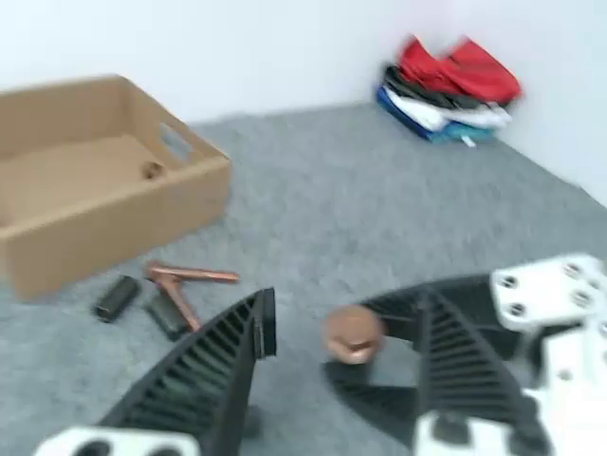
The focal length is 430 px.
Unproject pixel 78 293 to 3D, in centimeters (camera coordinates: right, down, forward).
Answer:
(-17.0, 4.9, 32.7)

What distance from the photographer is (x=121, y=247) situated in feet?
1.133

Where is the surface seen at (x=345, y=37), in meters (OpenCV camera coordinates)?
(0.063, -0.273, 0.617)

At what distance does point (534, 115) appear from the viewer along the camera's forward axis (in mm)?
657

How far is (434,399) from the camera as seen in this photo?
8.2 cm

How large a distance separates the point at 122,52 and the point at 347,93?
1.150 ft

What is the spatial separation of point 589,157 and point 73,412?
0.681m

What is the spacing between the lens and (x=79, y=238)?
0.311m

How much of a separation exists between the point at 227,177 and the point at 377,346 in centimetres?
27.0

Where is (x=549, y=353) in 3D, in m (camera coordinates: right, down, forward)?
(0.071, 0.036, 0.124)

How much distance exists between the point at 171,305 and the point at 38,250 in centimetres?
9.6

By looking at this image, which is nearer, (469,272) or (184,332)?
(184,332)

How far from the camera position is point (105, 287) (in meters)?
0.336

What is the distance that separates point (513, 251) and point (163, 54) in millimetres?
452

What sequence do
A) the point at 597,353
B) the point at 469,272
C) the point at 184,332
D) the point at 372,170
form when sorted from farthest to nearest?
the point at 372,170
the point at 469,272
the point at 184,332
the point at 597,353

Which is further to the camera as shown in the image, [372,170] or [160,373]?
[372,170]

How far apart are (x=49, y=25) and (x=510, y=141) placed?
652 millimetres

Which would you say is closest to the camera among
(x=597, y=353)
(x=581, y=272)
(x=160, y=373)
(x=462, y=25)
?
(x=160, y=373)

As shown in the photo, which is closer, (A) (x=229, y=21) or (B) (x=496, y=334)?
(B) (x=496, y=334)

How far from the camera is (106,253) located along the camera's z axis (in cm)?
33.8

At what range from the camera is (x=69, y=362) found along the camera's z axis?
28.5 cm

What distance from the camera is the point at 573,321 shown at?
0.131 m

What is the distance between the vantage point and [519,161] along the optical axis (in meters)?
0.661
